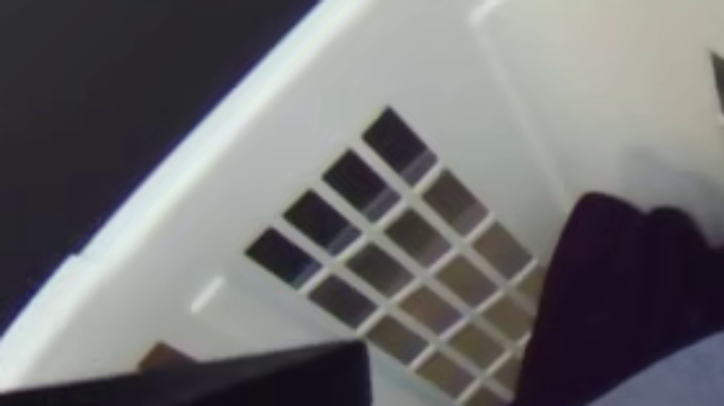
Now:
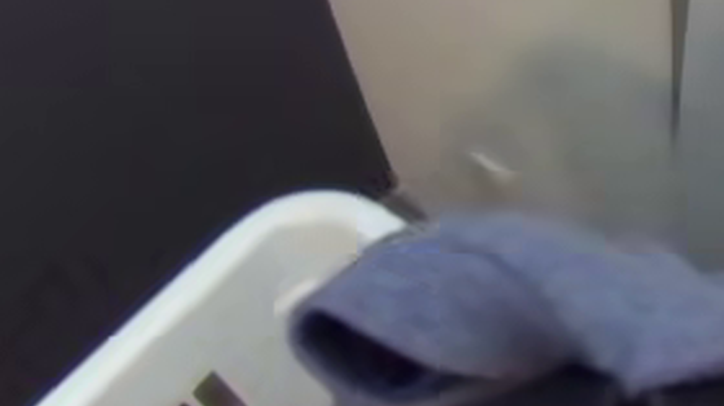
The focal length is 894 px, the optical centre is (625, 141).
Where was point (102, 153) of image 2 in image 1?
out of view
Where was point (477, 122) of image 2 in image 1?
out of view
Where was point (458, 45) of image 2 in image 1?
out of view
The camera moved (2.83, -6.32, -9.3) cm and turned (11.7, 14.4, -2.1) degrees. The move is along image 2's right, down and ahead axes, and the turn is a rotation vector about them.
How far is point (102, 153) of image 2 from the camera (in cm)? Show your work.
Match in image 1: out of view, so can't triangulate
Estimated depth ≈ 86.4 cm
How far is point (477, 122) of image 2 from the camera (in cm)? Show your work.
Match in image 1: out of view, so can't triangulate
Estimated depth ≈ 93.9 cm
